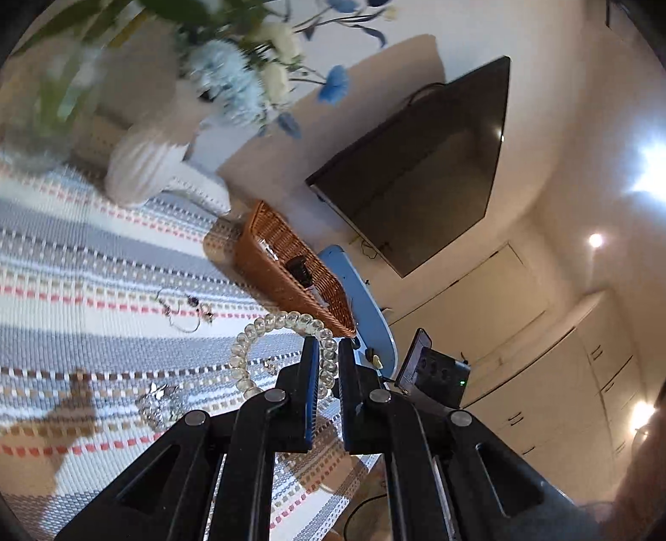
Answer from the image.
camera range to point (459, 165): 0.627 m
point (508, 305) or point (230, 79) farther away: point (508, 305)
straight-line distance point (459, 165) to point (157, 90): 0.706 m
